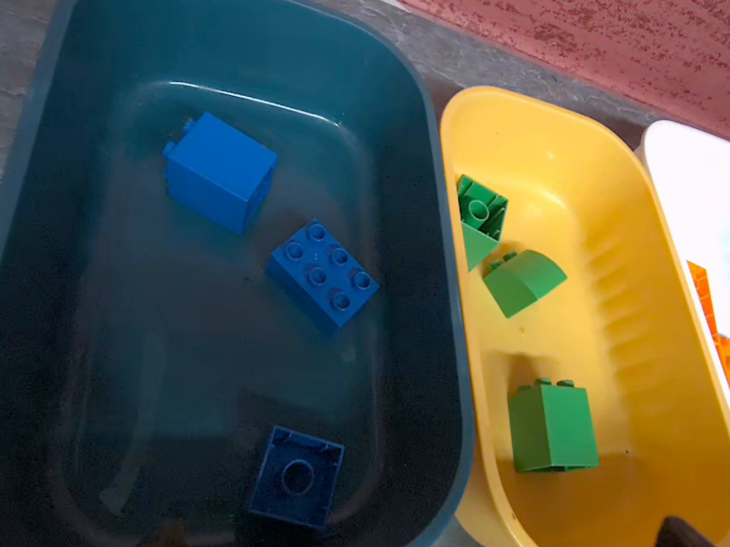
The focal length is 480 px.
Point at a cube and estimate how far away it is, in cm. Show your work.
Location: (221, 166)
Edges: (192, 210), (239, 131)
Span in the image = √((239 − 192)² + (210 − 131)²) = 92 px
True span ≈ 4.3 cm
Depth = focal length × true span / span in the image = 480 × 4.3 / 92 = 22.4 cm
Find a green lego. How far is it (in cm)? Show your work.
Location: (549, 410)
Edges: (510, 429), (591, 420)
Span in the image = √((591 − 510)² + (429 − 420)²) = 81 px
True span ≈ 4.4 cm
Depth = focal length × true span / span in the image = 480 × 4.4 / 81 = 26.1 cm
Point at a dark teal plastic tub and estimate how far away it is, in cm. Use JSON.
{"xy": [136, 357], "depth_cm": 20.4}
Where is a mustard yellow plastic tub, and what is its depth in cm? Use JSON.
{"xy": [615, 334], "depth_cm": 32.5}
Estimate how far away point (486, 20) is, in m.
0.437
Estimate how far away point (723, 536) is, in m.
0.229
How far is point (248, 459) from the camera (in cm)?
20.8
